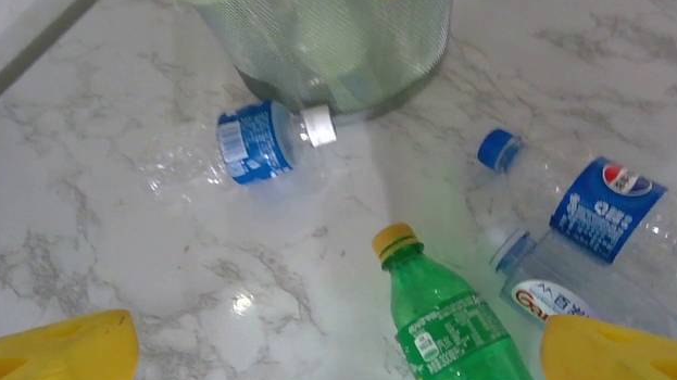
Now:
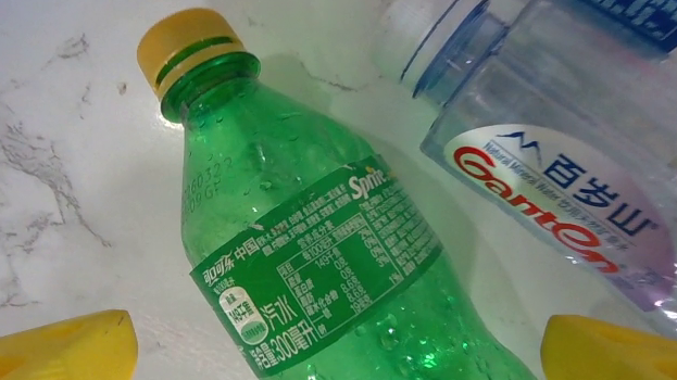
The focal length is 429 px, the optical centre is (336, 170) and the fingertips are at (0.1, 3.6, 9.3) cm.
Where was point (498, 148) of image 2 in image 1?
[534, 290]
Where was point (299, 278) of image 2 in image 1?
[453, 329]
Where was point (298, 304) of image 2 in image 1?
[453, 340]
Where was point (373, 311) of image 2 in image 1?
[484, 346]
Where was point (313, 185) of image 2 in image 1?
[459, 294]
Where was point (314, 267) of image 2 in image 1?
[460, 326]
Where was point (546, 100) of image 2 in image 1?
[552, 272]
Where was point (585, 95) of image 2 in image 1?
[570, 272]
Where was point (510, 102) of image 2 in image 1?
[538, 272]
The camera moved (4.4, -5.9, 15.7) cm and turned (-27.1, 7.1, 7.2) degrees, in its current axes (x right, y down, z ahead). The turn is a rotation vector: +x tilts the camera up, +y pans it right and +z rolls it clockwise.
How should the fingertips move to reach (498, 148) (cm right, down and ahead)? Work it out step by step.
Same point in image 1: (534, 290)
Lens distortion: small
With the camera's turn undone = (534, 290) rotated by (27.1, -7.1, -7.2) degrees = (471, 61)
Parallax in y = 61 − 148 = -87 px
Pixels from centre = 61 − 170 = -109 px
Depth = (focal length × move down − pixels from centre × move ahead) ÷ parallax = (429 × (-5.9) − (-109) × 15.7) ÷ (-87) = (-2531.1 − (-1711.3)) ÷ (-87) = -819.8 ÷ (-87) = 9.4 cm
Right of the camera = (x − centre x) × depth ÷ focal length = (498 − 336) × 9.4 ÷ 429 = 3.5 cm
Down from the camera = (y − centre y) × depth ÷ focal length = (148 − 170) × 9.4 ÷ 429 = -0.5 cm
Offset = (right, down, depth) − fingertips = (3.5, -0.5, 9.4) − (0.1, 3.6, 9.3) = (3.4, -4.1, 0.1) cm
If I closed now, would that point be between the fingertips? no
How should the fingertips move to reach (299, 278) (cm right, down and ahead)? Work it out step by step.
Same point in image 1: (453, 329)
Lens distortion: small
With the camera's turn undone = (453, 329) rotated by (27.1, -7.1, -7.2) degrees = (398, 107)
Parallax in y = 107 − 278 = -171 px
Pixels from centre = 107 − 170 = -63 px
Depth = (focal length × move down − pixels from centre × move ahead) ÷ parallax = (429 × (-5.9) − (-63) × 15.7) ÷ (-171) = (-2531.1 − (-989.1)) ÷ (-171) = -1542 ÷ (-171) = 9.0 cm
Right of the camera = (x − centre x) × depth ÷ focal length = (299 − 336) × 9.0 ÷ 429 = -0.8 cm
Down from the camera = (y − centre y) × depth ÷ focal length = (278 − 170) × 9.0 ÷ 429 = 2.3 cm
Offset = (right, down, depth) − fingertips = (-0.8, 2.3, 9.0) − (0.1, 3.6, 9.3) = (-0.9, -1.3, -0.3) cm
If I closed now, would that point be between the fingertips? maybe
